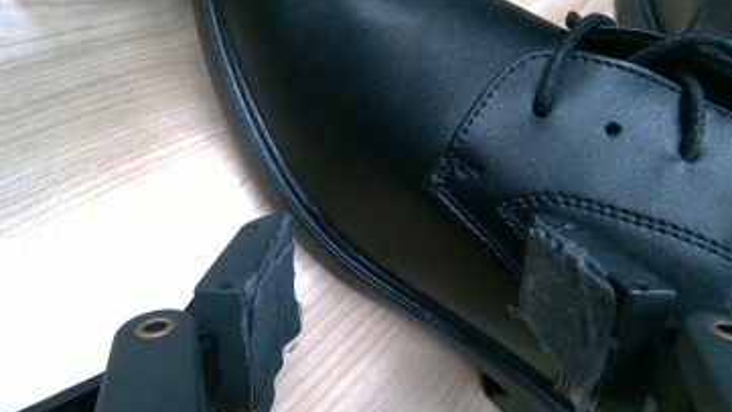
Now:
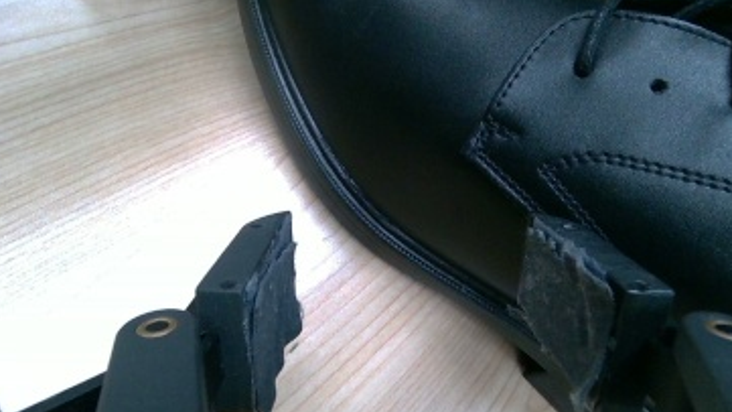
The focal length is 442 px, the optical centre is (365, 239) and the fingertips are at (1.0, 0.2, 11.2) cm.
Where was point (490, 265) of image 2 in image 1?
[451, 294]
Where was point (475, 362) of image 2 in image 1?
[439, 384]
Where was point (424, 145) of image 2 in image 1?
[386, 177]
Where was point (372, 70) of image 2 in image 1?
[333, 99]
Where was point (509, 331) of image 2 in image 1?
[471, 355]
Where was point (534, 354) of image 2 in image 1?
[496, 375]
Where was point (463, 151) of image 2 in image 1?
[424, 186]
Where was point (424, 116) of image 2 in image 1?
[386, 149]
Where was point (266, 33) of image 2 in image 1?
[225, 53]
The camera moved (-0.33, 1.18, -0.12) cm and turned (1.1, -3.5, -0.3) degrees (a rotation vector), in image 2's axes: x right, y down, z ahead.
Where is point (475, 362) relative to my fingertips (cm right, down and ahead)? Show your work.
In image 1: (439, 384)
Lens distortion: small
Corrected for the turn = (439, 384) rotated by (-1.1, 3.5, 0.3) degrees = (467, 396)
Disparity in y = 396 - 362 = 34 px
Pixels from centre = 396 - 239 = 157 px
Depth = (focal length * move down - pixels from centre * move ahead) / disparity = (442 * 1.18 - 157 * (-0.12)) / 34 = (521.56 - (-18.84)) / 34 = 540.4 / 34 = 15.9 cm
Right of the camera = (x - centre x) * depth / focal length = (475 - 365) * 15.9 / 442 = 4.0 cm
Down from the camera = (y - centre y) * depth / focal length = (362 - 239) * 15.9 / 442 = 4.4 cm
Offset = (right, down, depth) - fingertips = (4.0, 4.4, 15.9) - (1.0, 0.2, 11.2) = (3.0, 4.2, 4.7) cm
If I closed now, would that point be between the fingertips? no
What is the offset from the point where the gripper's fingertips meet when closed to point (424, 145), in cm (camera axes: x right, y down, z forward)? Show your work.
In image 1: (386, 177)
Lens distortion: small
Corrected for the turn = (386, 177) rotated by (-1.1, 3.5, 0.3) degrees = (413, 186)
Disparity in y = 186 - 145 = 41 px
Pixels from centre = 186 - 239 = -53 px
Depth = (focal length * move down - pixels from centre * move ahead) / disparity = (442 * 1.18 - (-53) * (-0.12)) / 41 = (521.56 - 6.36) / 41 = 515.2 / 41 = 12.6 cm
Right of the camera = (x - centre x) * depth / focal length = (424 - 365) * 12.6 / 442 = 1.7 cm
Down from the camera = (y - centre y) * depth / focal length = (145 - 239) * 12.6 / 442 = -2.7 cm
Offset = (right, down, depth) - fingertips = (1.7, -2.7, 12.6) - (1.0, 0.2, 11.2) = (0.7, -2.9, 1.4) cm
If I closed now, would that point be between the fingertips? no
